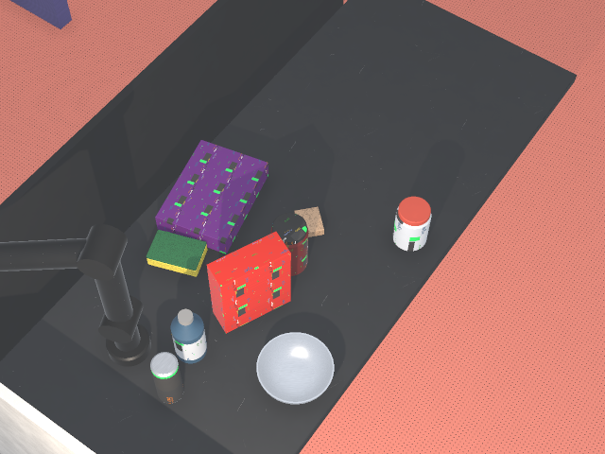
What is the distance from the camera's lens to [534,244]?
9.750ft

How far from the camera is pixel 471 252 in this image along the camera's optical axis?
295.5 cm

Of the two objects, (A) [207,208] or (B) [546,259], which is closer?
(A) [207,208]

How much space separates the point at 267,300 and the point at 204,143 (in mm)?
440

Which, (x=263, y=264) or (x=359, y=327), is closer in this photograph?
(x=263, y=264)

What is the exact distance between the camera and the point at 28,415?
1.74 m

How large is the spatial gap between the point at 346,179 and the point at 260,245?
0.41 meters

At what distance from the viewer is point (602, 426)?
266.5cm

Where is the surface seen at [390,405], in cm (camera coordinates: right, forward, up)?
(23.6, 269.0, -47.6)

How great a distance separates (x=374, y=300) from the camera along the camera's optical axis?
2.16 metres

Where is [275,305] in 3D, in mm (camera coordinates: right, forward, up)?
(-57, 2133, -167)

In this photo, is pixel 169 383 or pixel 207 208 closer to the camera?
pixel 169 383

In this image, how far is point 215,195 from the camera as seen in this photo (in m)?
2.24

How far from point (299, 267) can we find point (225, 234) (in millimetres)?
177

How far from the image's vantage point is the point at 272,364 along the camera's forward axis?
2058mm

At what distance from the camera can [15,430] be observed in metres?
1.93

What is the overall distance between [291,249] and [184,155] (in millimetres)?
555
